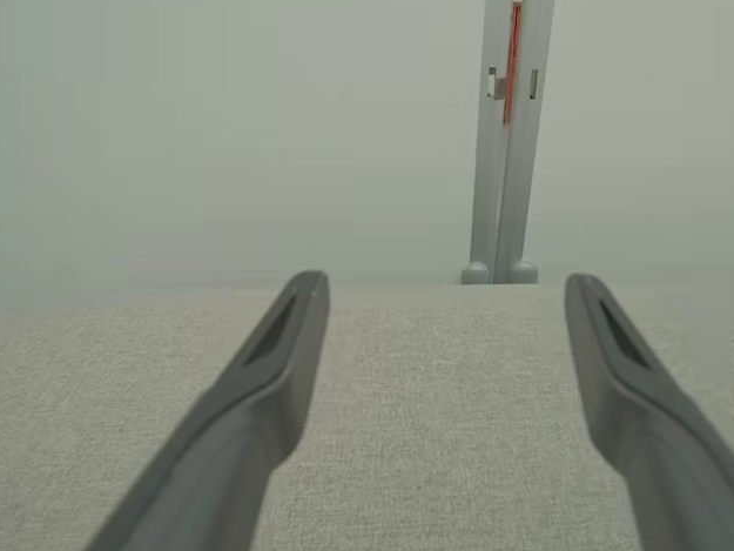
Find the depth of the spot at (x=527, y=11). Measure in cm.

64.5

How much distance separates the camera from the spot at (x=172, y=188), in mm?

743

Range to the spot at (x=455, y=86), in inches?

26.9

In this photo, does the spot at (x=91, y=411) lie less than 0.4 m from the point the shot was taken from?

yes

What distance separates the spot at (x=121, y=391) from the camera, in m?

0.356

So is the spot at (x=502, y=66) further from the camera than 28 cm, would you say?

yes

